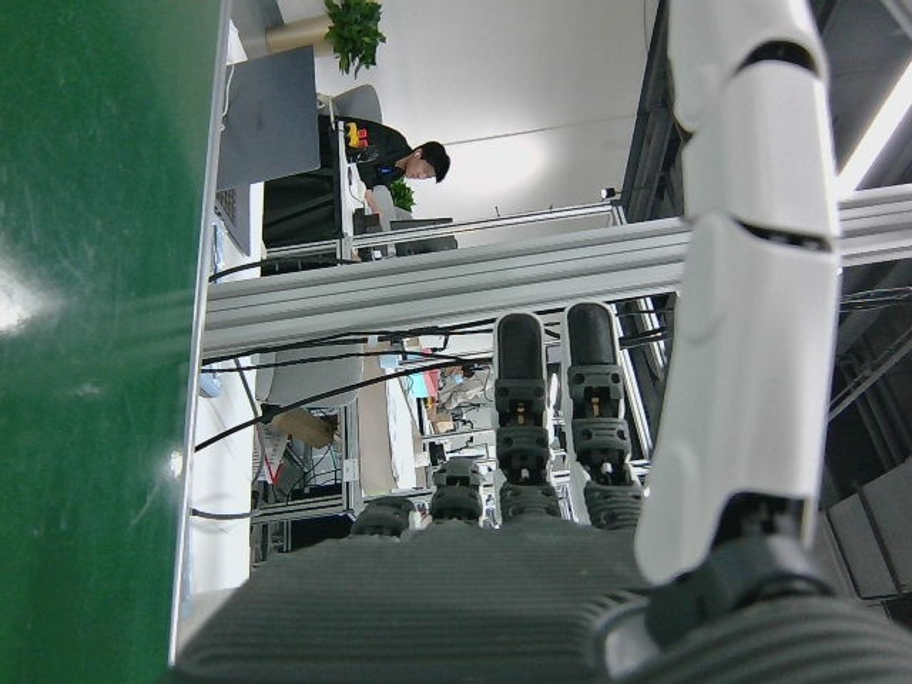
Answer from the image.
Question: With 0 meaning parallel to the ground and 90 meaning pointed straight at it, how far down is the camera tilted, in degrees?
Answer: 0°

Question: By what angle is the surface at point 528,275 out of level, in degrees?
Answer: 89°

